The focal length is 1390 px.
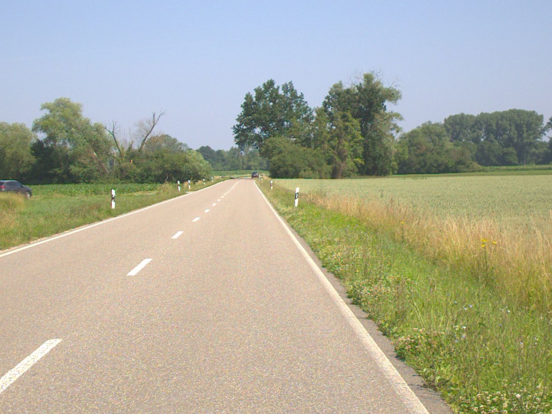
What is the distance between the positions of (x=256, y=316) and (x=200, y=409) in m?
5.89

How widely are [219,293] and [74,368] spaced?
6.77 metres

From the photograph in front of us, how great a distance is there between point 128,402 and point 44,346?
10.9ft

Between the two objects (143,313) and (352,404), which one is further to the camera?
(143,313)

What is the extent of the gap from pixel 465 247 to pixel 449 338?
437 inches

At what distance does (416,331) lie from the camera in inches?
517

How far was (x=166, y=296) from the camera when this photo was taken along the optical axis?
56.0 ft

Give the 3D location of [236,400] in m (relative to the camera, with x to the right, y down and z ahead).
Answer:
(-0.26, 1.29, 9.32)

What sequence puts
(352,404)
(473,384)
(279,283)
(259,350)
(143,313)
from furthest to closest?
(279,283)
(143,313)
(259,350)
(473,384)
(352,404)

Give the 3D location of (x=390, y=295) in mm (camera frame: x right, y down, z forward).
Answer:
(1215, 936, 14830)

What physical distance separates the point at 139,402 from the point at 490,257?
454 inches

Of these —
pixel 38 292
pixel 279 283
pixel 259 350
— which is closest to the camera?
pixel 259 350

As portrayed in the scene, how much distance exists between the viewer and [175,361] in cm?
1127

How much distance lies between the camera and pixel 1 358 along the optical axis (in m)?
11.4

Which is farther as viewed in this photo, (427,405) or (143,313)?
(143,313)

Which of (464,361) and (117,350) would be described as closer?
(464,361)

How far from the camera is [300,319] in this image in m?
14.5

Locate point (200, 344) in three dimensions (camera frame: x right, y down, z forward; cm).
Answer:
(-67, 121, 1235)

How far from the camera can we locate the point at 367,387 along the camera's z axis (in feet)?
32.9

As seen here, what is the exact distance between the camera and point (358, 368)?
1093cm

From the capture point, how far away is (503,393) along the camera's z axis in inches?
342

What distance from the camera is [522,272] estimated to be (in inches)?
720

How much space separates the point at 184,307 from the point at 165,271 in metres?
5.46
